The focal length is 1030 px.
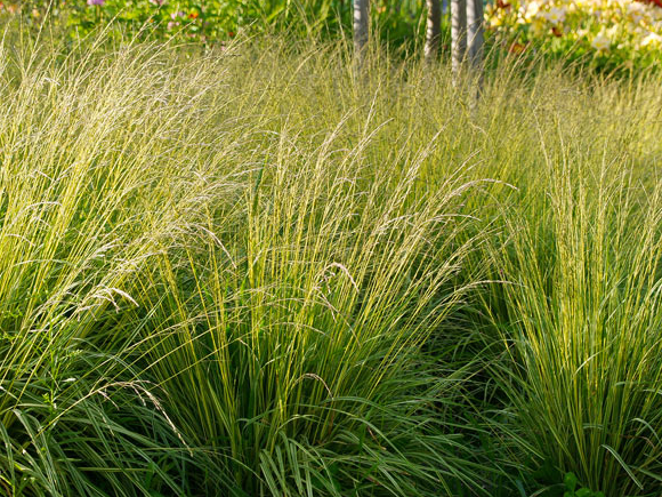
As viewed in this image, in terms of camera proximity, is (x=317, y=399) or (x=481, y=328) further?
(x=481, y=328)

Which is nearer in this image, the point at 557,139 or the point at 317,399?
the point at 317,399

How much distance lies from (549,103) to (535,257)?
1527 mm

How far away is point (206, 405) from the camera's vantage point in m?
2.70

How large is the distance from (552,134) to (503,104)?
0.86m

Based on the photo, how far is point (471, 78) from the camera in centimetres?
516

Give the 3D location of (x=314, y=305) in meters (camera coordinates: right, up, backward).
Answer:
(-0.04, -0.15, -2.74)

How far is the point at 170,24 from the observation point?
723cm

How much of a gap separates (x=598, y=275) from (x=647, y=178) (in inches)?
64.0

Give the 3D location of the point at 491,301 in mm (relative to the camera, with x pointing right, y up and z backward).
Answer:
(556, -181, -3600)

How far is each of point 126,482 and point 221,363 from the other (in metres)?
0.41

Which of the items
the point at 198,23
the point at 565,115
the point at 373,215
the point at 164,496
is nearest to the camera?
the point at 164,496

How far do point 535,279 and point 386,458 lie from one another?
723 millimetres

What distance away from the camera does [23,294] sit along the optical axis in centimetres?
273

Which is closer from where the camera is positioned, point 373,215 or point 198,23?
point 373,215

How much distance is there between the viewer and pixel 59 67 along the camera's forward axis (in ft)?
13.1

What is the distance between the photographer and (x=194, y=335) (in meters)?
2.78

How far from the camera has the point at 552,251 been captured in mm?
3515

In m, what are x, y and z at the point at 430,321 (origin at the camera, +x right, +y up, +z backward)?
(0.35, -0.26, -3.65)

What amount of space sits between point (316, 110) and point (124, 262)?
1.82m

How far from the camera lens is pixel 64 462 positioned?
255 cm

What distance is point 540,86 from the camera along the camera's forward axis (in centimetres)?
539

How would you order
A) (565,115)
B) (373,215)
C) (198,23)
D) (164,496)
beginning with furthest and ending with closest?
(198,23), (565,115), (373,215), (164,496)
